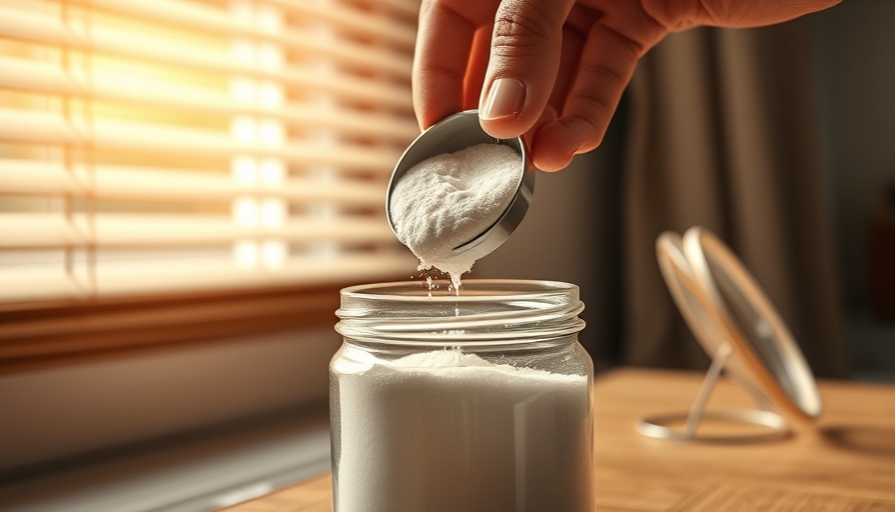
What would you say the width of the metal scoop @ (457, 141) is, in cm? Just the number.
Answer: 4.4
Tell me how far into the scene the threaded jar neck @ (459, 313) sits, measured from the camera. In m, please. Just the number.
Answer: 0.437
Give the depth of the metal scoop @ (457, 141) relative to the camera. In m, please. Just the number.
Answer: 0.499
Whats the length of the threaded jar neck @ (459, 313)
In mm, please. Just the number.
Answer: 75
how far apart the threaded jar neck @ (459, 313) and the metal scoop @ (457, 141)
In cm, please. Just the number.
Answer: 8.4
